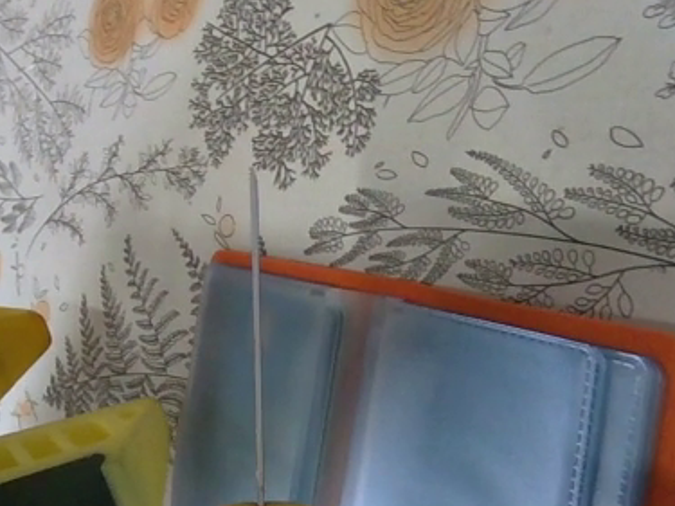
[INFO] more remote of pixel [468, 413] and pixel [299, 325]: Pixel [299, 325].
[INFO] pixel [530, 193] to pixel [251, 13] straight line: 11.4 cm.
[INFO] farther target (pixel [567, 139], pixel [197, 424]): Pixel [197, 424].
